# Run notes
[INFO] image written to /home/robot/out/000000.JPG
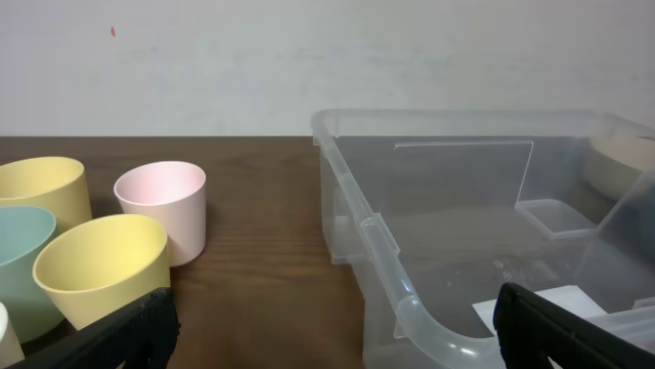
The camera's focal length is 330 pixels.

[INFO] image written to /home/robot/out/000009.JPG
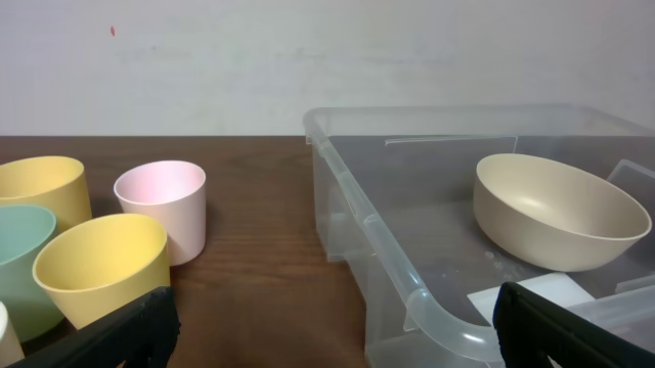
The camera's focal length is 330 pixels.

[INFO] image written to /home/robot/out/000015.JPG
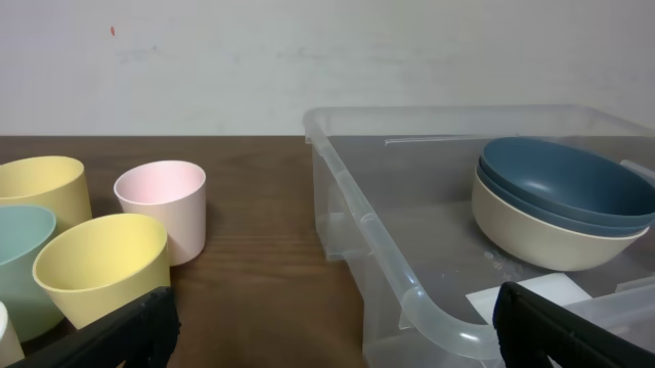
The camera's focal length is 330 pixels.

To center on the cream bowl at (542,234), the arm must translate right.
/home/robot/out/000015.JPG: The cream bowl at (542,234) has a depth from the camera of 12.2 in.
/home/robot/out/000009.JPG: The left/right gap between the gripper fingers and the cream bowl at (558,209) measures 10.6 in right.
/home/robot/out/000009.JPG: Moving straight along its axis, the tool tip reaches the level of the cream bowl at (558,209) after 10.5 in.
